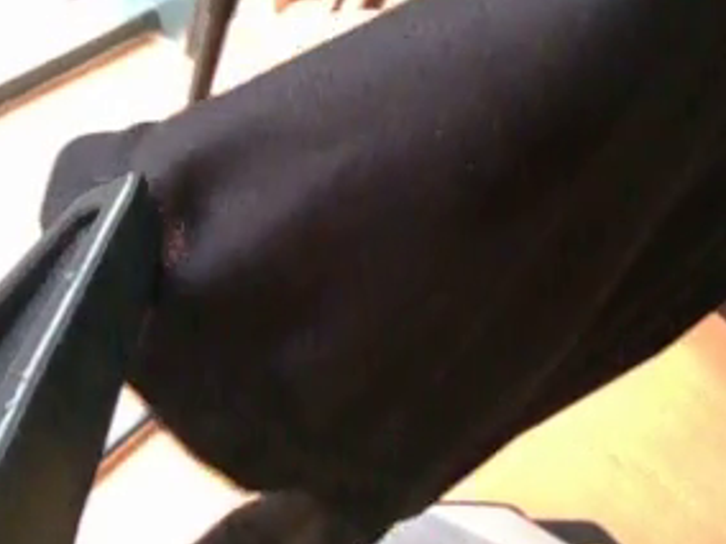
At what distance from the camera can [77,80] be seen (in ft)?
4.711

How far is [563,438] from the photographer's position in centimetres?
143.4

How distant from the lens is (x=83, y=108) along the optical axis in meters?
1.413

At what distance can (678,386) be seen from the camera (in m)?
1.570

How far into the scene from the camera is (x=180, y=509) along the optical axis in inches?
47.21

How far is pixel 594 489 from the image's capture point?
4.622 ft

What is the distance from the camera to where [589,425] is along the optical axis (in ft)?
4.798

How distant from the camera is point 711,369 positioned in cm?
161.6

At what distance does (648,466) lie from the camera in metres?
1.465
